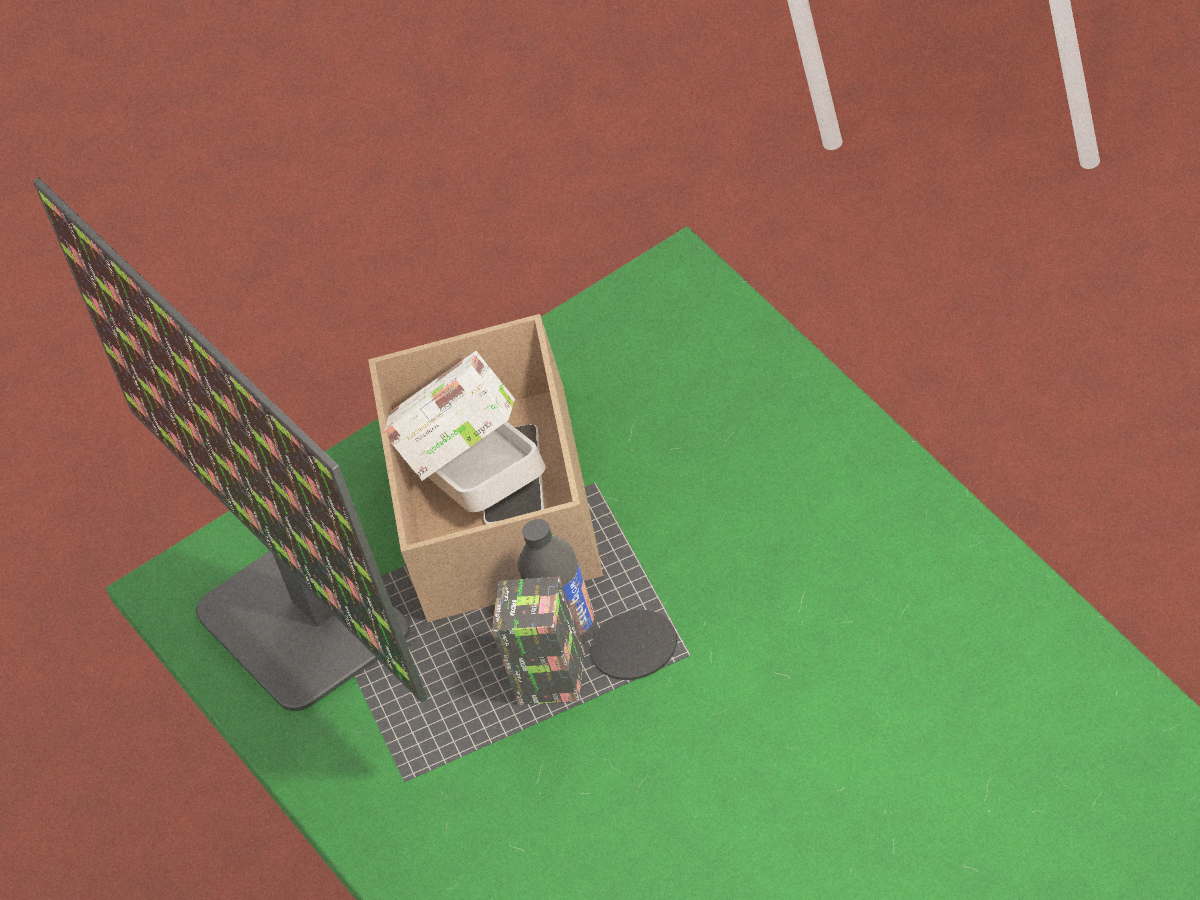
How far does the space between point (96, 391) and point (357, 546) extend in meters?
1.976

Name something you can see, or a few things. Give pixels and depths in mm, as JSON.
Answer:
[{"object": "box", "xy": [538, 640], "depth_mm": 4825}]

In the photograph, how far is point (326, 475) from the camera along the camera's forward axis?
14.900 feet

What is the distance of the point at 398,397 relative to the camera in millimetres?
5180

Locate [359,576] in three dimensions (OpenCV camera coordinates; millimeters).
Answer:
(-246, 129, 4677)

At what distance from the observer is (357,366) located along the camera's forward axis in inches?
253.46

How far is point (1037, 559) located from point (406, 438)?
0.714m

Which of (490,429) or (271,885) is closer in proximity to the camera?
(490,429)

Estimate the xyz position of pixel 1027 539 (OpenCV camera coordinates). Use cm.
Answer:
(55.7, 11.7, 596.0)

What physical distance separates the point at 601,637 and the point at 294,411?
5.063ft

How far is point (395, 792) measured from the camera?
4867 mm

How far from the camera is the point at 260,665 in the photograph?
501.5 cm

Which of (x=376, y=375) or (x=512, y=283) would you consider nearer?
(x=376, y=375)

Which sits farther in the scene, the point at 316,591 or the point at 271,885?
the point at 271,885

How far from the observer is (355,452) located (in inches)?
205.40

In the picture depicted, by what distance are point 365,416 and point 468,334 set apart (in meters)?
1.251

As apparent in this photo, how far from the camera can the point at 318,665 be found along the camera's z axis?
4997 millimetres

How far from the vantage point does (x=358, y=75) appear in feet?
22.478
